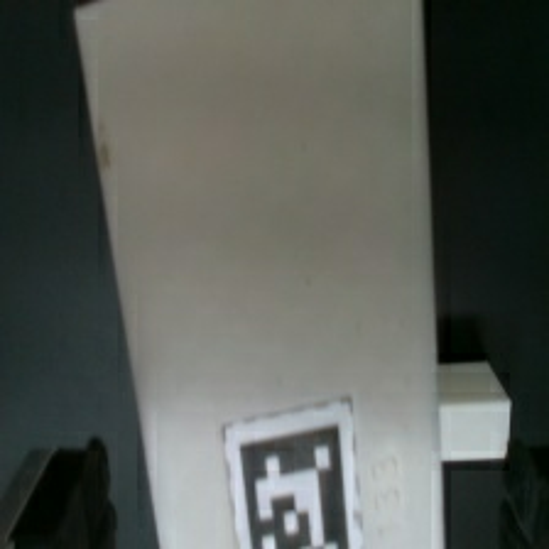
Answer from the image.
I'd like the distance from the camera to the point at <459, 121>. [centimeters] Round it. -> 22 cm
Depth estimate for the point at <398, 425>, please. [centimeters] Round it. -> 7 cm
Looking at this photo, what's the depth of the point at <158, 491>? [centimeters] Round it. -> 7 cm
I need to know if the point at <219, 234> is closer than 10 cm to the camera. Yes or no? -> yes
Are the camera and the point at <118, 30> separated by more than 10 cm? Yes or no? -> no
